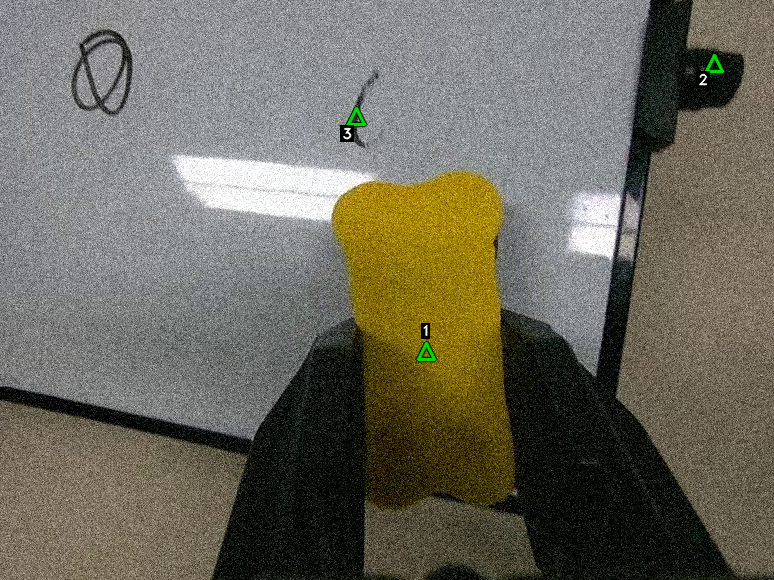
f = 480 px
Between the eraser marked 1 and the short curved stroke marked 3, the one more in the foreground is the eraser.
